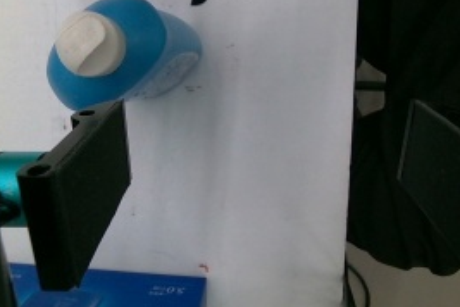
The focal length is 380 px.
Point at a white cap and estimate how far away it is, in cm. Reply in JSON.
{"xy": [92, 40], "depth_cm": 18.4}
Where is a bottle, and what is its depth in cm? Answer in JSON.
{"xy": [126, 49], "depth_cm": 20.1}
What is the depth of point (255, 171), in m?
0.384
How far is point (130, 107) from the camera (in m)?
0.384
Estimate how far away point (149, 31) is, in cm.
21.4
